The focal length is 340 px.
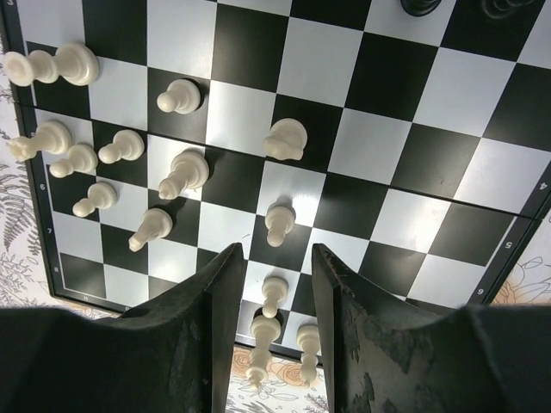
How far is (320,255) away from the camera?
12.7 cm

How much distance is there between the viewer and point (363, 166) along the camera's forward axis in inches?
6.44

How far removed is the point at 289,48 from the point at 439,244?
12.3cm

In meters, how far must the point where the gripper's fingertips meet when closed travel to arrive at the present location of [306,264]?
0.050

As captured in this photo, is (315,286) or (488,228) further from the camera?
(488,228)

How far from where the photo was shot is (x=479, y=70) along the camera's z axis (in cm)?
13.8

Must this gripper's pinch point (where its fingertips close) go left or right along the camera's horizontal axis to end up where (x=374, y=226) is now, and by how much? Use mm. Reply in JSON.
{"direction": "right", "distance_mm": 52}

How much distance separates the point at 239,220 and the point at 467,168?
0.384 ft

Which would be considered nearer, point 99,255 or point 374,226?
point 374,226

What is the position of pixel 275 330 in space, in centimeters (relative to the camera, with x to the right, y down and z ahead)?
(-0.2, 7.6, 21.2)

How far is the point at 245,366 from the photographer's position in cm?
26.9

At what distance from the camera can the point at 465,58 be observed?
137mm

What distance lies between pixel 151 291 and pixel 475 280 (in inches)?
7.77

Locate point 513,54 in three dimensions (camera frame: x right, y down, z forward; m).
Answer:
(0.094, -0.063, 0.134)

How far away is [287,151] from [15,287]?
0.883 feet

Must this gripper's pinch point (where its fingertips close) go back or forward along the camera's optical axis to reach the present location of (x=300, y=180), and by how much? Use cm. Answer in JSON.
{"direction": "forward", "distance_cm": 2.3}

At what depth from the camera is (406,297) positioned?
0.195 metres

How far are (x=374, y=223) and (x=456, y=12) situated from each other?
0.098m

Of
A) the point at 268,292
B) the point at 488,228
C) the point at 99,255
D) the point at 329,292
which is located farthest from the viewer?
the point at 99,255

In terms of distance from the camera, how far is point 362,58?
0.468 feet

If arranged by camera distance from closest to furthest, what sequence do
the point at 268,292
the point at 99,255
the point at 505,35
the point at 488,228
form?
the point at 505,35
the point at 488,228
the point at 268,292
the point at 99,255

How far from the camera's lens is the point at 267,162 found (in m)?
0.170

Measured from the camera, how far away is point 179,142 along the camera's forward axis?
17.3cm

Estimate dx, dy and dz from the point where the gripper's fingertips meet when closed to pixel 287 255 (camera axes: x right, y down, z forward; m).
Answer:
(0.007, 0.006, 0.045)

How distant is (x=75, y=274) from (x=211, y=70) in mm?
171

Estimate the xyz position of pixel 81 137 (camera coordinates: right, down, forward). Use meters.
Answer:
(-0.107, -0.039, 0.181)

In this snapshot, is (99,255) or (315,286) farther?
(99,255)
